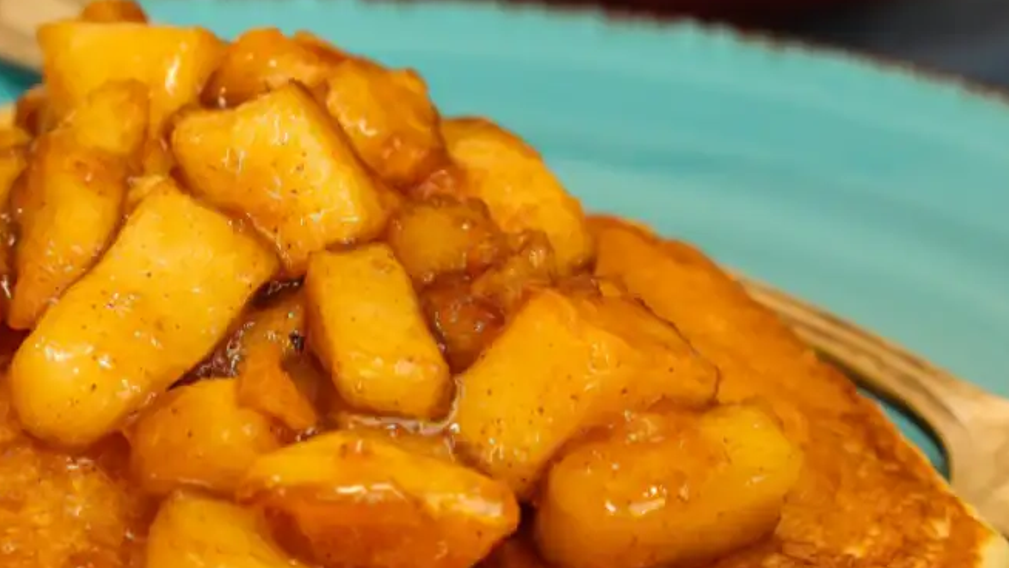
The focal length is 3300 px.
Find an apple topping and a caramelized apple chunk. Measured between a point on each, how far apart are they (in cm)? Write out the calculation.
Apple topping: pixel (296, 324), depth ≈ 28.2 cm
Caramelized apple chunk: pixel (381, 514), depth ≈ 26.0 cm
Difference in the image plane ≈ 1.6 cm
Depth difference = 28.2 - 26.0 = 2.2 cm
Total distance = √(difference in the image plane² + depth difference²) = √(1.6² + 2.2²) = 2.7 cm
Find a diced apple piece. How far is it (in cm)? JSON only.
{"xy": [136, 318], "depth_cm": 27.6}
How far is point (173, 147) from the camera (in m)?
0.292
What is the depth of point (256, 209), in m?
0.286
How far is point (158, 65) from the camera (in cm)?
30.1
